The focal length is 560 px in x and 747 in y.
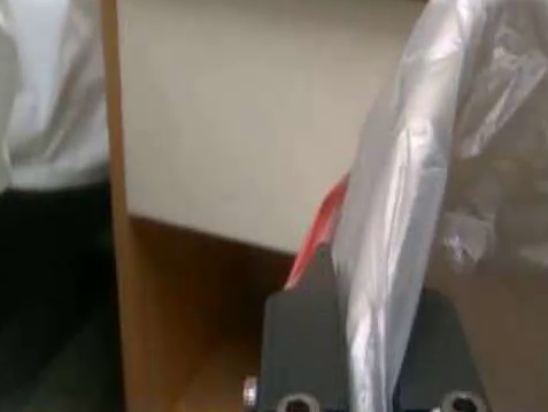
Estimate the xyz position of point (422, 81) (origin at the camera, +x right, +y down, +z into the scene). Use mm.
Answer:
(31, -19, 117)

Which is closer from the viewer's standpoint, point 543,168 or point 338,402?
point 338,402

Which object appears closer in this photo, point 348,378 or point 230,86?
point 348,378

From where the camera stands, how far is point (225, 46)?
0.392 metres

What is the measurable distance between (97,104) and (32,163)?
0.084 m

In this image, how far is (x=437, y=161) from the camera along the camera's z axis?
113 millimetres

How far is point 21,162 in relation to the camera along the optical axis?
43.7 centimetres

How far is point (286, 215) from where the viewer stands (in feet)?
1.358

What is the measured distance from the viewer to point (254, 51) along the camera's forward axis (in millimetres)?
386

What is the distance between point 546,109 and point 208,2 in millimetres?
280

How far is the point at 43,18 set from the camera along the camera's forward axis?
1.508 feet

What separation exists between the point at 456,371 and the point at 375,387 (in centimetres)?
1.7

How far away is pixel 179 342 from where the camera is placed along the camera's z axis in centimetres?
59.2

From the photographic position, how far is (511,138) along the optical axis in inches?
5.86

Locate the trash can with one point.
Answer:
[480,337]

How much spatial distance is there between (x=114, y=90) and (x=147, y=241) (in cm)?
10.6

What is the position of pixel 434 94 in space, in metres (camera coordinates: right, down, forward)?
(0.033, -0.017, 0.115)

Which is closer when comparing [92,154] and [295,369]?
[295,369]
